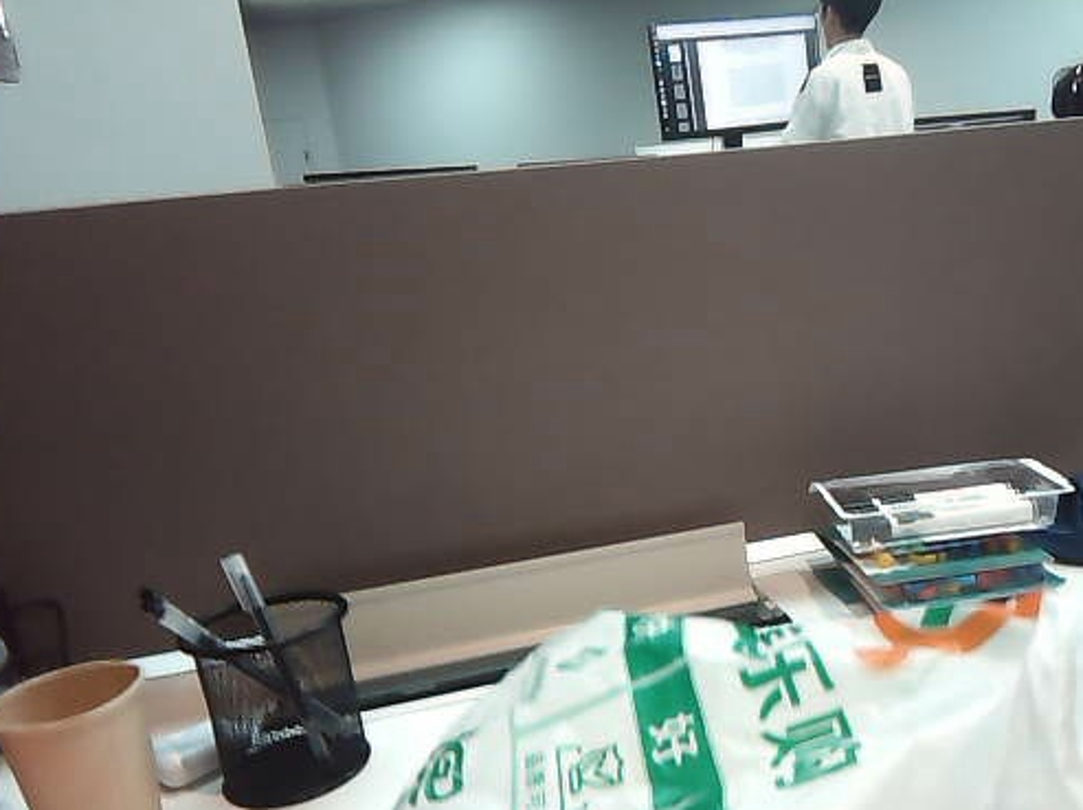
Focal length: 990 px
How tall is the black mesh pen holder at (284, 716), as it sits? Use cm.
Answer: 9.4 cm
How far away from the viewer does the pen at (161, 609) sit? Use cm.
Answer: 55.1 cm
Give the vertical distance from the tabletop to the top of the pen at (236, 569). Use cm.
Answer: 11.7 cm
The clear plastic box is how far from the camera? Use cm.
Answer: 74.9 cm
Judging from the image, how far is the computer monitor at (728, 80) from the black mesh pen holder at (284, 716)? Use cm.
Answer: 403.6 cm
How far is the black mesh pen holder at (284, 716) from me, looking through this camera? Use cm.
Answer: 56.9 cm
